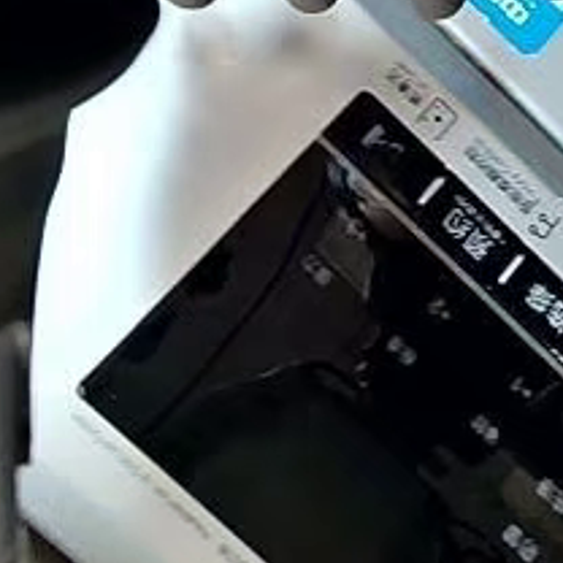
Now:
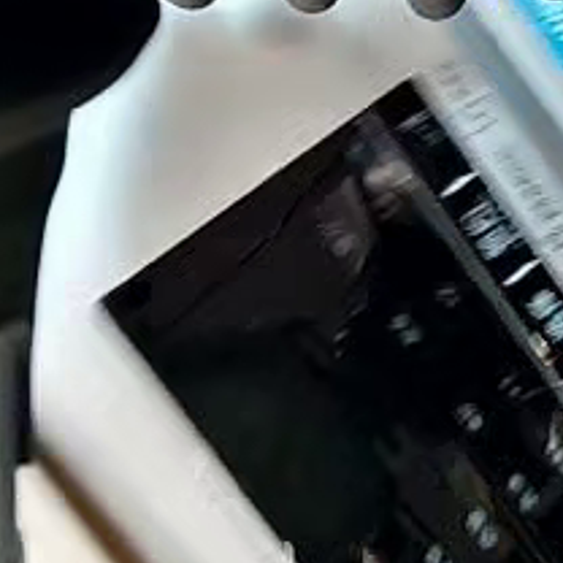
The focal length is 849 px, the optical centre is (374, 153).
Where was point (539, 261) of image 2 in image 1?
[528, 253]
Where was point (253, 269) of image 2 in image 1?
[234, 320]
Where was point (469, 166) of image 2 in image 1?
[442, 168]
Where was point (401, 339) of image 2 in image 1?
[402, 362]
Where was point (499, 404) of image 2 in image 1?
[517, 408]
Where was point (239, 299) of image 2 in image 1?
[226, 353]
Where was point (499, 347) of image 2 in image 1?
[506, 349]
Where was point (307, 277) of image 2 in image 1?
[292, 317]
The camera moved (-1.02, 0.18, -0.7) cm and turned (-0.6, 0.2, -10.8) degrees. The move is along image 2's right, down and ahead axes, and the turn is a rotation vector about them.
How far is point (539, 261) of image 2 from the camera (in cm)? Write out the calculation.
Match in image 1: (528, 253)
Lens distortion: small
With the camera's turn undone = (528, 253) rotated by (0.6, -0.2, 10.8) degrees = (504, 271)
Shift in x = 504 - 539 = -35 px
Pixels from centre = 504 - 374 = 130 px
Depth = (focal length * move right - pixels from centre * move ahead) / shift = (849 * (-1.02) - 130 * (-0.7)) / (-35) = (-865.98 - (-91)) / (-35) = -774.98 / (-35) = 22.1 cm
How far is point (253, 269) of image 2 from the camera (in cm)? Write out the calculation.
Match in image 1: (234, 320)
Lens distortion: small
With the camera's turn undone = (234, 320) rotated by (0.6, -0.2, 10.8) degrees = (203, 282)
Shift in x = 203 - 253 = -50 px
Pixels from centre = 203 - 374 = -171 px
Depth = (focal length * move right - pixels from centre * move ahead) / shift = (849 * (-1.02) - (-171) * (-0.7)) / (-50) = (-865.98 - 119.7) / (-50) = -985.68 / (-50) = 19.7 cm
